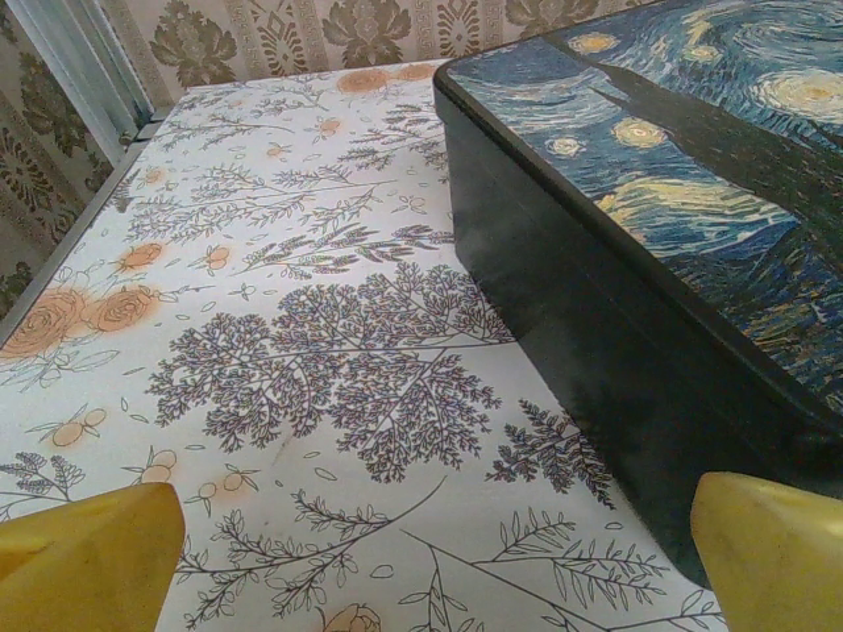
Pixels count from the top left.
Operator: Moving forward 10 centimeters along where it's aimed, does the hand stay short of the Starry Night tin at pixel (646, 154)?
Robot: No.
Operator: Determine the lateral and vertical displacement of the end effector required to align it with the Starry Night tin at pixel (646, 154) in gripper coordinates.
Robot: Right: 5.7 centimeters, up: 5.1 centimeters.
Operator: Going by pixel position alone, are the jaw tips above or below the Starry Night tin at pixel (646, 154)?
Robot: Below.
